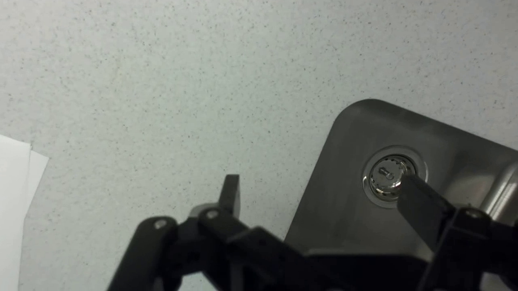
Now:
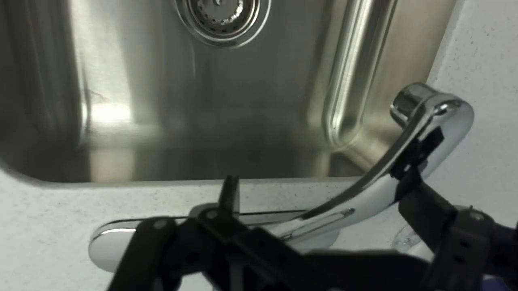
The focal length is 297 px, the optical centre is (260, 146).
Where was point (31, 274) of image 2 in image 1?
out of view
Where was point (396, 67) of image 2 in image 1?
out of view
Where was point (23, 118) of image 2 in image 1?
hidden
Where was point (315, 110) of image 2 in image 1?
hidden
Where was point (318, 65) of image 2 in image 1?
hidden
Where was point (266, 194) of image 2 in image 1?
out of view
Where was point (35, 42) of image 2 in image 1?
hidden
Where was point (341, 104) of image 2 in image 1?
hidden
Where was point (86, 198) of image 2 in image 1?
out of view
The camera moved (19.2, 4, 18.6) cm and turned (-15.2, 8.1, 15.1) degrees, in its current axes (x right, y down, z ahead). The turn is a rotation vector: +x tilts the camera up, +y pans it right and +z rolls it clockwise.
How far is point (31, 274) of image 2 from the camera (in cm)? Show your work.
Same point in image 1: out of view, so can't triangulate
Estimated depth ≈ 27.4 cm
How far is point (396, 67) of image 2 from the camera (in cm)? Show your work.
Same point in image 1: out of view, so can't triangulate
Estimated depth ≈ 35.7 cm
